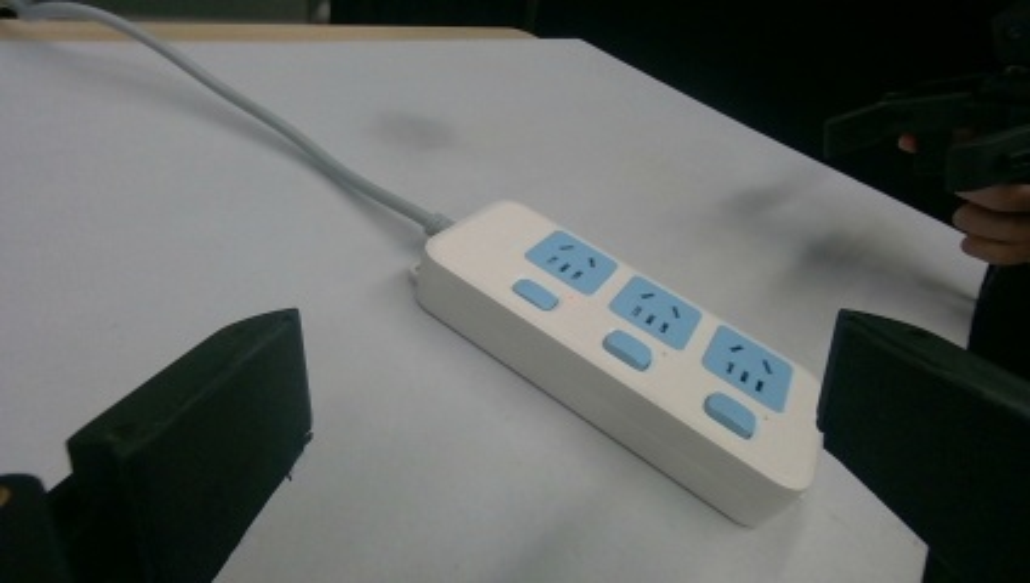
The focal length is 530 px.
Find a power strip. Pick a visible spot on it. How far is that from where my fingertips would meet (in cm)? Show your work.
Where the fingertips would meet: at (563, 321), depth ~ 11.2 cm
Power strip: at (674, 382), depth ~ 18.8 cm
Ahead = object depth - fingertip depth = 18.8 - 11.2 = 7.6 cm
Right of the fingertips ~ 4.7 cm
Down from the fingertips ~ 2.6 cm
Straight-line distance = sqrt(ahead**2 + right**2 + down**2) = sqrt(7.6**2 + 4.7**2 + 2.6**2) = 9.3 cm
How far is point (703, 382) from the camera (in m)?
0.19
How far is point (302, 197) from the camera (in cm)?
26.3
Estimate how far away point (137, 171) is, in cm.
24.4
